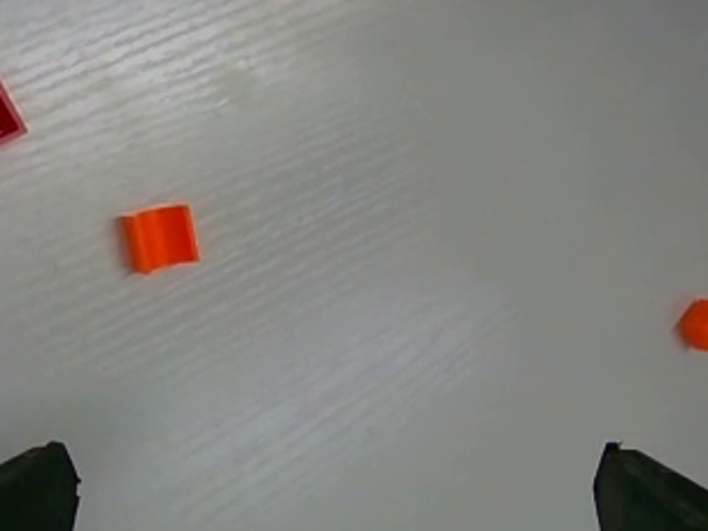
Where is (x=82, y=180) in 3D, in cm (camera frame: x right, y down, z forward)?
(-7.0, -2.1, 23.9)

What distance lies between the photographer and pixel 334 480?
289 millimetres

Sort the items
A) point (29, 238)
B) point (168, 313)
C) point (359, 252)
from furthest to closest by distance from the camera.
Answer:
point (359, 252)
point (168, 313)
point (29, 238)

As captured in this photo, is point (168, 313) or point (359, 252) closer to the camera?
point (168, 313)

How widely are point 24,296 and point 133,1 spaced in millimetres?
81

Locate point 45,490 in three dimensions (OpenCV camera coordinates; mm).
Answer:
(-47, 34, 136)

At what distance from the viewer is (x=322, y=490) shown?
28.6 cm

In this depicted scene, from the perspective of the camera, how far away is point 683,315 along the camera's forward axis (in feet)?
1.243

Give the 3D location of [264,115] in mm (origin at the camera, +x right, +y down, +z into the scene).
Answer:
(-25, -42, 266)

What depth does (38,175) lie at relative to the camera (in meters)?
0.233

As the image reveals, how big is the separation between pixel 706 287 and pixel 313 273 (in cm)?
19.5

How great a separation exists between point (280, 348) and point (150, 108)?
78 mm

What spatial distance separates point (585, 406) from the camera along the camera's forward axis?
351mm

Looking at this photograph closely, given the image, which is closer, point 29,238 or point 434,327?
point 29,238

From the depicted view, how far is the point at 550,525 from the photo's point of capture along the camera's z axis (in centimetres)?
34.5

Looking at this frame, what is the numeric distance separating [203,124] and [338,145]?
0.144ft

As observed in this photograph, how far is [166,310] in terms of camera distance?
0.254 m

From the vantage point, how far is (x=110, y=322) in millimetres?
245

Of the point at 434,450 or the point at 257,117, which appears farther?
the point at 434,450

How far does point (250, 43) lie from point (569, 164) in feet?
0.431

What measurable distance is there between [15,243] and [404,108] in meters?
0.126

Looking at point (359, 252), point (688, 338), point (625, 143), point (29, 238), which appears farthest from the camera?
point (688, 338)

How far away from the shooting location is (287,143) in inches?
10.66
